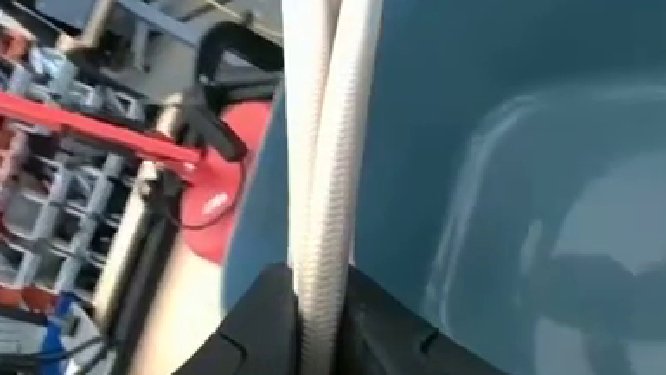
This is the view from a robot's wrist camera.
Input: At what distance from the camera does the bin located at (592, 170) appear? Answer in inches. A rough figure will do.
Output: ~10 inches
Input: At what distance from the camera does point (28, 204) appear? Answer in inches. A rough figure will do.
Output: ~76 inches
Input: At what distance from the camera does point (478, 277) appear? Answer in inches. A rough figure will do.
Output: ~11 inches
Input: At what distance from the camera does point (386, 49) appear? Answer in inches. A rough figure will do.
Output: ~11 inches
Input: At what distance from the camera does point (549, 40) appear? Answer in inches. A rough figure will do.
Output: ~10 inches
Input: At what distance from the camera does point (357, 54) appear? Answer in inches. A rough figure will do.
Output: ~3 inches
